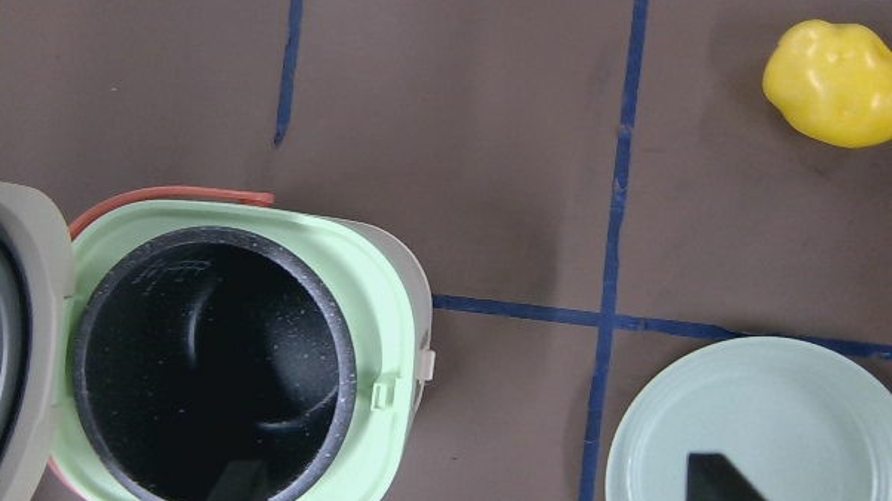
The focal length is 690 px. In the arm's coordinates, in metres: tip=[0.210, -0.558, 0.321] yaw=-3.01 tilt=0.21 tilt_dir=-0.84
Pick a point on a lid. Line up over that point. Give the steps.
Lid: pixel (8, 252)
Spot straight below the gripper: (498, 333)
Gap right in the picture ≈ -0.209 m
Gap up in the picture ≈ 0.057 m
Picture right, in the arm's axes = (cos(yaw), sin(yaw)) = (cos(-3.01), sin(-3.01)) = (-0.991, -0.131)
Picture up, in the arm's axes = (-sin(yaw), cos(yaw)) = (0.131, -0.991)
Move = gap right · picture right + gap up · picture up = -0.209 · (-0.991, -0.131) + 0.057 · (0.131, -0.991) = (0.215, -0.029) m
New position = tip + move = (0.210, -0.558) + (0.215, -0.029) = (0.425, -0.587) m
Distance to move = √(0.215² + (-0.029)²) = 0.217 m
Lined up to begin with (within 0.02 m)? 0.217 ≥ 0.02, so no
